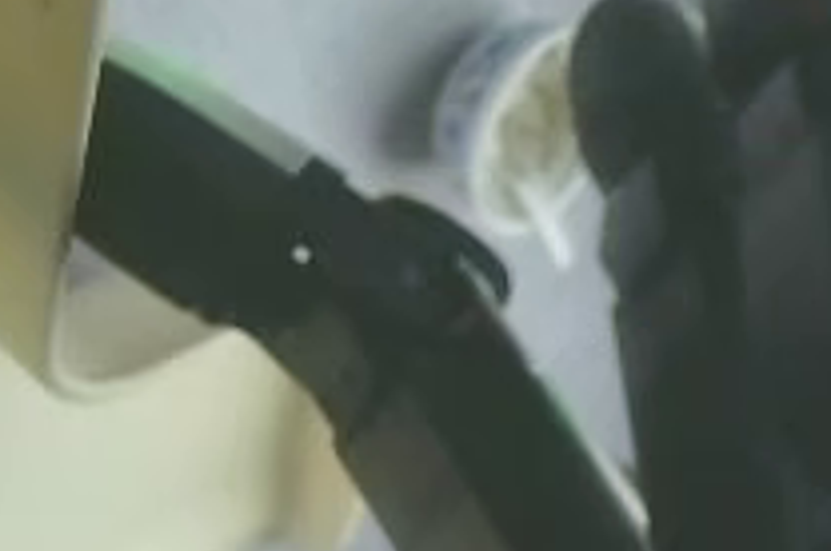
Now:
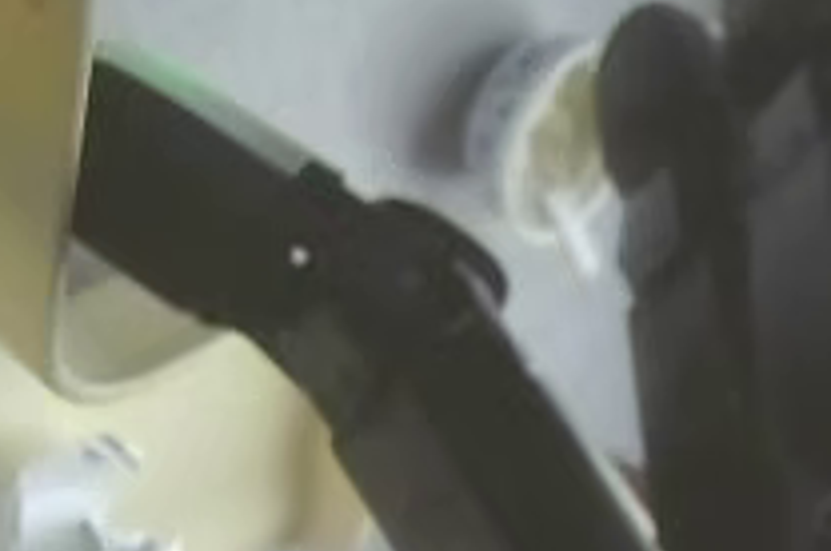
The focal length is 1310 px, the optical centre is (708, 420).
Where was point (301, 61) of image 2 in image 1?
[260, 46]
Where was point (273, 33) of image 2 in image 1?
[230, 17]
